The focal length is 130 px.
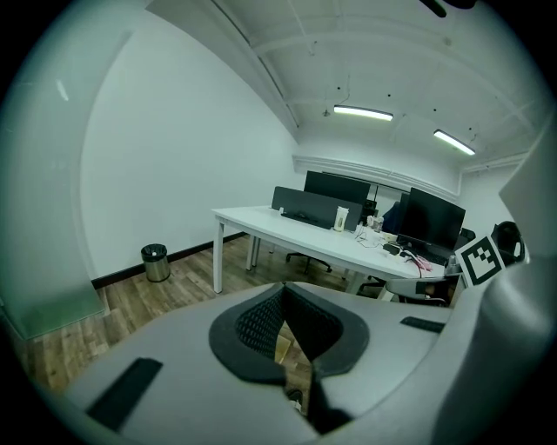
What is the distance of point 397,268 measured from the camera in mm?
485

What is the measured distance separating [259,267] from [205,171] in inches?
53.02

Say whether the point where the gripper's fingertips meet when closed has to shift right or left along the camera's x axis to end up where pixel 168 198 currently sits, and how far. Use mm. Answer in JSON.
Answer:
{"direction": "left", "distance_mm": 1121}

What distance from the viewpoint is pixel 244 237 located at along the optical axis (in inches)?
94.20

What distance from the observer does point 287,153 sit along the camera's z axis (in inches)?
126.41

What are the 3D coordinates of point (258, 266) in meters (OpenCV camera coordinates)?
(-0.269, 0.598, 1.610)

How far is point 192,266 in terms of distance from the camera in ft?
4.215

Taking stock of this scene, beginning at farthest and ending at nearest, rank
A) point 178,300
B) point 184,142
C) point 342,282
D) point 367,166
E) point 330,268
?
point 367,166 > point 330,268 > point 342,282 > point 184,142 > point 178,300

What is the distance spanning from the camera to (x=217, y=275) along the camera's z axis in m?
0.997

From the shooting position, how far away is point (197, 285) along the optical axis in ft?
3.472

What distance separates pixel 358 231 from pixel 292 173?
10.116 ft

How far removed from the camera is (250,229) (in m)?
0.774

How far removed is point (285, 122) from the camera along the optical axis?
2827 millimetres

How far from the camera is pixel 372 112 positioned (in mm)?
1738

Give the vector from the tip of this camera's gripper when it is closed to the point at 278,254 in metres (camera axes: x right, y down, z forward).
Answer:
(-0.039, 0.491, 1.914)

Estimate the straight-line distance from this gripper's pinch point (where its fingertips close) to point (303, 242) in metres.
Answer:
0.547

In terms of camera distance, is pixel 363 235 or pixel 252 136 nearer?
pixel 363 235

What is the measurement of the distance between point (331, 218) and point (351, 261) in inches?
23.81

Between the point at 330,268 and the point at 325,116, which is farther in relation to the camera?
the point at 325,116

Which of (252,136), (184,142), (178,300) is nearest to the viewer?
(178,300)

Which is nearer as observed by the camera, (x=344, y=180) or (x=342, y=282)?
(x=344, y=180)

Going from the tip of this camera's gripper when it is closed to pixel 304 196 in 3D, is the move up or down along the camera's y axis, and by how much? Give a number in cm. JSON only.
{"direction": "up", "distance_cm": 26.3}

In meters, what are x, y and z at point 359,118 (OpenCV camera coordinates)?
(2.060, -2.619, 2.588)

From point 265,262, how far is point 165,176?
5.026ft

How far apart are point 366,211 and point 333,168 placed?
4.813 feet

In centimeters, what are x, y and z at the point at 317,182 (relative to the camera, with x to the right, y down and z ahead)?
(36.1, -36.7, 122.8)

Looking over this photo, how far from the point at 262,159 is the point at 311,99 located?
192.4 centimetres
